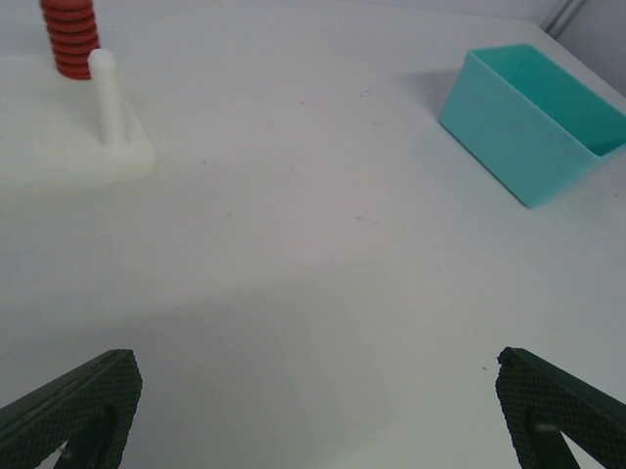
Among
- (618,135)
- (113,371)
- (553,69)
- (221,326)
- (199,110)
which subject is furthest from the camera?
(553,69)

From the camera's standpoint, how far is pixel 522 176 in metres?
0.329

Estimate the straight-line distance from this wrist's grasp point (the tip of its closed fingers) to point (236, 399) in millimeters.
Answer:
106

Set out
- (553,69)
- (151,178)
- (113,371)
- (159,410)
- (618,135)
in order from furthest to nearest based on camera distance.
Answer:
(553,69) > (618,135) > (151,178) > (159,410) > (113,371)

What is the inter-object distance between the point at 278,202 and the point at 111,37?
0.215m

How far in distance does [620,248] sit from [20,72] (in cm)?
49.5

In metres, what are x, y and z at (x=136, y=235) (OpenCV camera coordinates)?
(-0.101, -0.002, 0.220)

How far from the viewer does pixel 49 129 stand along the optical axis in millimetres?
233

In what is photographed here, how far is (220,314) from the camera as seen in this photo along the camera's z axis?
0.678 ft

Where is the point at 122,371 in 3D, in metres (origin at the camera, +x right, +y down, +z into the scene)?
(-0.044, 0.031, 0.090)

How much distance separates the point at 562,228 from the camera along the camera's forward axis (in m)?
0.335

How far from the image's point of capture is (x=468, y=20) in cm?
57.7

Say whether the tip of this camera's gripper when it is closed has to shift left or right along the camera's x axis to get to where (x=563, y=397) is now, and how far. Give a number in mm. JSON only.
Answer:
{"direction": "right", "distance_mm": 46}

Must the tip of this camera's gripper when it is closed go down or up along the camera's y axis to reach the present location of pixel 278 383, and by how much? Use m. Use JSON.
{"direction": "down", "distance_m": 0.039}

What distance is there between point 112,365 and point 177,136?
0.221 m

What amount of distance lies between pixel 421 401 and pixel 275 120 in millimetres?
232

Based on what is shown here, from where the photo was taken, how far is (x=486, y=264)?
0.928ft

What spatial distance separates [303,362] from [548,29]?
78.4 centimetres

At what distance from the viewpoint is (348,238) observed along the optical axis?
0.261 meters

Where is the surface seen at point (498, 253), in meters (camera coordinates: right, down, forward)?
(0.143, 0.011, 0.293)

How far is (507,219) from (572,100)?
0.494 feet

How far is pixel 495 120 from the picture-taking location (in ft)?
1.078

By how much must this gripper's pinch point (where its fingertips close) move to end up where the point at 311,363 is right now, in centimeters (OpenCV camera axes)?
(-0.1, 3.3, 10.9)

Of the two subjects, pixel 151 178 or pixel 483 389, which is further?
pixel 151 178

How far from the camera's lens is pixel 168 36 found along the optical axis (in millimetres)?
344

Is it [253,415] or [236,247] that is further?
[236,247]

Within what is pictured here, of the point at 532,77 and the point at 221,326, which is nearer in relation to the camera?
the point at 221,326
